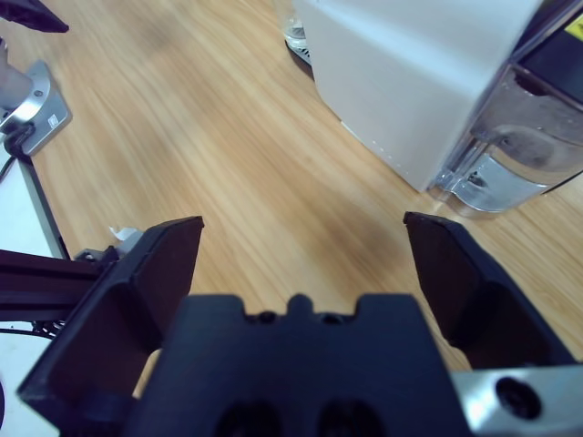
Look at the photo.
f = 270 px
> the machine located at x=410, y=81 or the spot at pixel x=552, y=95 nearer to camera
It looks like the spot at pixel x=552, y=95 is nearer.
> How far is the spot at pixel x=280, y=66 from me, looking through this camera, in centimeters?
Looks like 35.4 cm.
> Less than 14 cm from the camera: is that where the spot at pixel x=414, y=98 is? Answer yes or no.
no
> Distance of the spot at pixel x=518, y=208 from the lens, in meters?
Maybe 0.255 m.
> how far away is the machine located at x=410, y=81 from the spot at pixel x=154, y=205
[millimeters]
315 mm
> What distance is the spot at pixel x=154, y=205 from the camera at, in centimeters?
It's roughly 34.5 cm from the lens.
